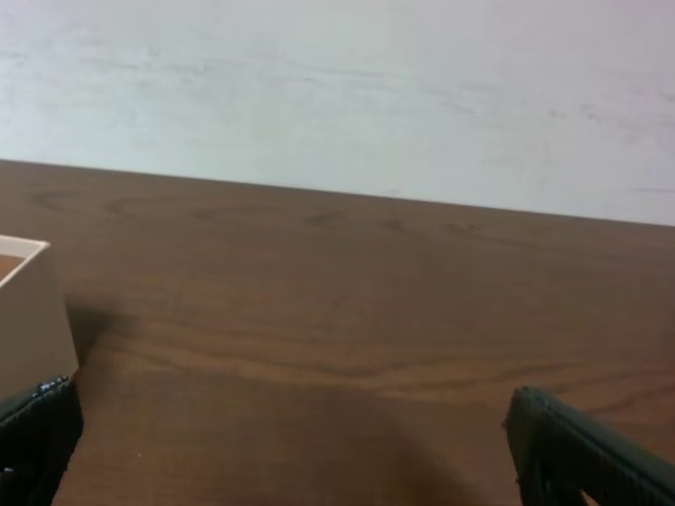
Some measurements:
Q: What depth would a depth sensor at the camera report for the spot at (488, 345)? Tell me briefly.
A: Approximately 38.6 cm.
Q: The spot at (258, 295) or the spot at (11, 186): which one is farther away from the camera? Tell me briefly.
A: The spot at (11, 186) is further away.
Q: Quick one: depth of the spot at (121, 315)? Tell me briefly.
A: Estimated at 35.2 cm.
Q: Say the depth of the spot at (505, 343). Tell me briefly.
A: Depth: 38.9 cm.
